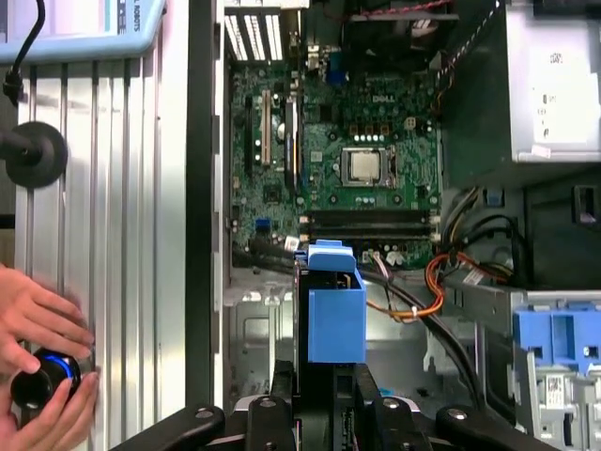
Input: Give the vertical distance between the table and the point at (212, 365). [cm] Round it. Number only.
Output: 17
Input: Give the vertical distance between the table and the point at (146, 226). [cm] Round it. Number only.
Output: 0
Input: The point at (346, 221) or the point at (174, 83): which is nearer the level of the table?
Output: point at (174, 83)
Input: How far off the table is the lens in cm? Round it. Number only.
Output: 45
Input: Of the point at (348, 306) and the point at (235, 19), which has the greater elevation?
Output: point at (348, 306)
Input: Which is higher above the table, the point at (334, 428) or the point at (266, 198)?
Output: point at (334, 428)
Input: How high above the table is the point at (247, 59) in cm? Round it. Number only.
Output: 3
